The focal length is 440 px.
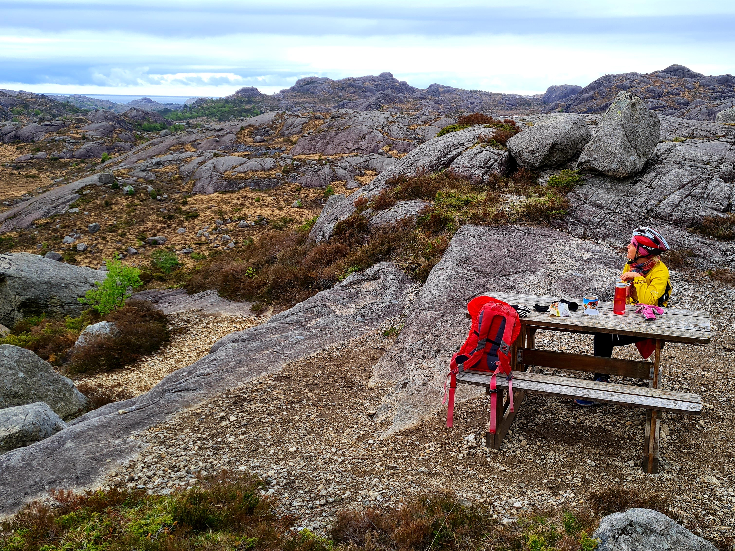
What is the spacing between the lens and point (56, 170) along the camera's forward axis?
5944 cm

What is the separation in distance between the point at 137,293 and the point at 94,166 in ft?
148

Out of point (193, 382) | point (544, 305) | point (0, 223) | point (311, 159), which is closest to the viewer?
point (544, 305)

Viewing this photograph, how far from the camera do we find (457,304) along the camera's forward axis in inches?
389

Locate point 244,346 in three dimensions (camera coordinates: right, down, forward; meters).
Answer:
(-2.74, 1.57, 9.67)

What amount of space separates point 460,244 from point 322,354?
5409 millimetres

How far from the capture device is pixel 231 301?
51.0 feet

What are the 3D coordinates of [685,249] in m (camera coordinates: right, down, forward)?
(8.71, -0.72, 12.09)

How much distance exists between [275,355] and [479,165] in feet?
40.0

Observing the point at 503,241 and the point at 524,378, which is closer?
the point at 524,378

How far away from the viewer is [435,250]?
12.7 m

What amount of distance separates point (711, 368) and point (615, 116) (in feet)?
34.3

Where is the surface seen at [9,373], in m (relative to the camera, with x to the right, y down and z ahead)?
(-7.80, 2.13, 9.38)

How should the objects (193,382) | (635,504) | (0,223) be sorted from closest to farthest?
(635,504)
(193,382)
(0,223)

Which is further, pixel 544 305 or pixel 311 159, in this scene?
pixel 311 159

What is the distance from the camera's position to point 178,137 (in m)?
58.4

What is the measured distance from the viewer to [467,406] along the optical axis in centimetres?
699

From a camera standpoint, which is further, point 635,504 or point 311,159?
point 311,159

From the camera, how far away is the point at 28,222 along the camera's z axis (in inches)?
1282

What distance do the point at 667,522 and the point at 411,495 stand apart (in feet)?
8.48

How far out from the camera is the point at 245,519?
484 centimetres

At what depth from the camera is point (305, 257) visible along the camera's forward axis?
51.9 ft

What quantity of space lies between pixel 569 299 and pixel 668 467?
142 inches
